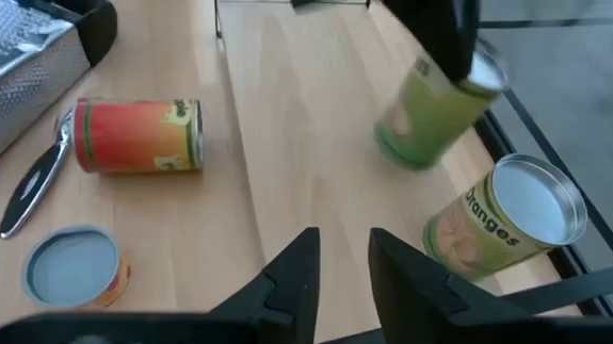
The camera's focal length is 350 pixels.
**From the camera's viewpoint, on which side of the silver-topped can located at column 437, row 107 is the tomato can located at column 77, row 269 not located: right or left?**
right

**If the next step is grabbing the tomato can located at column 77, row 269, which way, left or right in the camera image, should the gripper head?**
left

